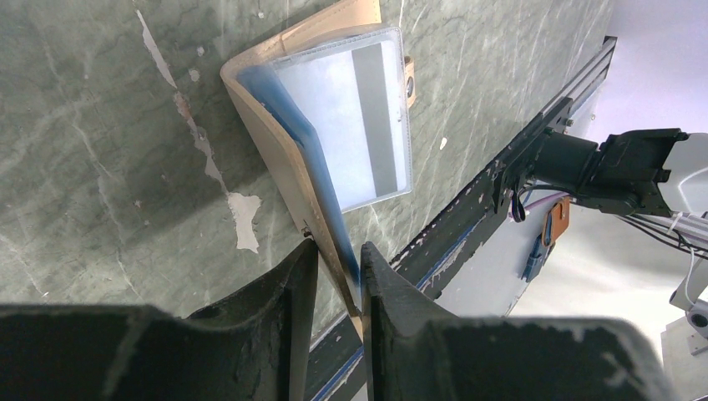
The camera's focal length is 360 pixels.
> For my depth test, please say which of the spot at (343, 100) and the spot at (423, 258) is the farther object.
the spot at (423, 258)
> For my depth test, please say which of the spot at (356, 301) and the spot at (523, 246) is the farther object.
the spot at (523, 246)
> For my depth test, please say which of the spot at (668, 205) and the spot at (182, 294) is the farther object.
the spot at (668, 205)
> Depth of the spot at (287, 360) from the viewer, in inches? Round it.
3 inches
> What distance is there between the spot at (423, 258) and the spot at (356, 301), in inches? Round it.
9 inches
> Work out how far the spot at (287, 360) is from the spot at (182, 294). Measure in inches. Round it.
4 inches
